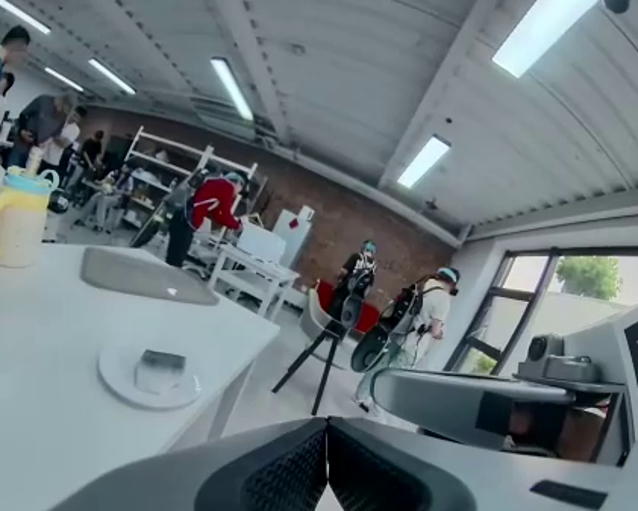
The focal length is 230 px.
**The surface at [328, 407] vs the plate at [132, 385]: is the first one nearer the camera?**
no

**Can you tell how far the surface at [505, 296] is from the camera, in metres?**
roughly 2.65 metres

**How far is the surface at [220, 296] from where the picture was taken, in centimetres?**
roughly 70 centimetres

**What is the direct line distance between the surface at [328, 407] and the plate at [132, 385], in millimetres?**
roughly 1782 millimetres

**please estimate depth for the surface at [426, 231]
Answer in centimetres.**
roughly 407 centimetres

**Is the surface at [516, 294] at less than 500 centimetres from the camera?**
yes

